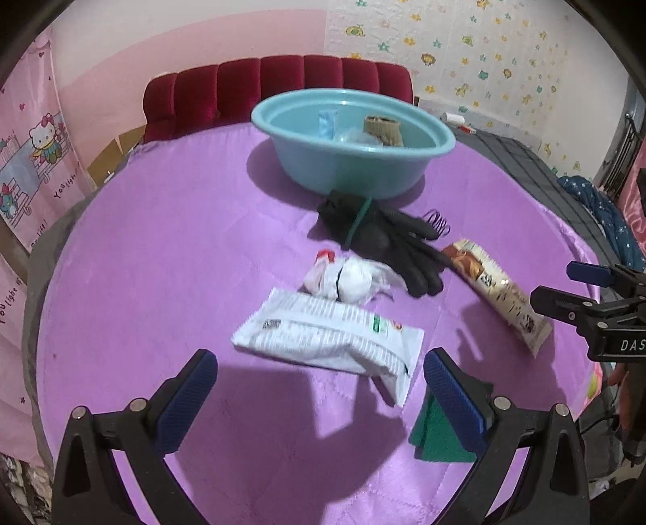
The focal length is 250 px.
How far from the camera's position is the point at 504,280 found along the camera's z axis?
0.698 ft

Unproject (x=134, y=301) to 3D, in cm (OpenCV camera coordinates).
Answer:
(-18.1, 2.2, 19.5)

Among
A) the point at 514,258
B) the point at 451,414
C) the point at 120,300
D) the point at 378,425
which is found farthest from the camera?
the point at 514,258

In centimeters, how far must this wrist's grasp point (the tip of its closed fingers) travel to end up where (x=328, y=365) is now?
4.6

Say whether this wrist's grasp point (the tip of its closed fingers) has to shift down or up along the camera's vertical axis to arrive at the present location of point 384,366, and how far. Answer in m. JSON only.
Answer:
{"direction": "down", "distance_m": 0.023}

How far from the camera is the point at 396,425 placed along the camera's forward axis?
0.157 meters

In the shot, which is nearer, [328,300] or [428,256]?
[328,300]

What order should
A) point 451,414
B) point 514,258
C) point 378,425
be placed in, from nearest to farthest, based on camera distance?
point 451,414, point 378,425, point 514,258

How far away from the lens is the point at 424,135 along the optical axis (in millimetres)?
303

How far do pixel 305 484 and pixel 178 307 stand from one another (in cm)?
18.0

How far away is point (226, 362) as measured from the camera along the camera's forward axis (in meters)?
0.177

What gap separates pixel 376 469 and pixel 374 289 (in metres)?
0.143

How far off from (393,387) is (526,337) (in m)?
0.158

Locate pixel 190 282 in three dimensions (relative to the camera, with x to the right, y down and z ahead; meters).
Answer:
(-0.122, 0.003, 0.215)

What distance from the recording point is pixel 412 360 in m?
0.175

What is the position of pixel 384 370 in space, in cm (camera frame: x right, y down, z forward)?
(4.4, 6.1, 15.4)

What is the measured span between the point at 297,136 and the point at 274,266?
126 mm

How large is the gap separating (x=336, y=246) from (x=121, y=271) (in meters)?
0.241

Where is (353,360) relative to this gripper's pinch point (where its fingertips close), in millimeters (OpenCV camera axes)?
(24, 21, 33)

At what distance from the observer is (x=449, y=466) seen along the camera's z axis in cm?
13.3

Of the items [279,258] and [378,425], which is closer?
[378,425]

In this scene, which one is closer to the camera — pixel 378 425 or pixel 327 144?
pixel 378 425

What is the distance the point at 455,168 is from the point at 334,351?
0.403 meters

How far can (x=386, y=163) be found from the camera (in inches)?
8.66

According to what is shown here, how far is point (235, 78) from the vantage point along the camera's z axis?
72.0 centimetres

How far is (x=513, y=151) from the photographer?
3.587ft

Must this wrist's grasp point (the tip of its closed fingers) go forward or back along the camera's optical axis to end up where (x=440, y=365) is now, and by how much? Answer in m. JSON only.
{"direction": "back", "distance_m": 0.039}
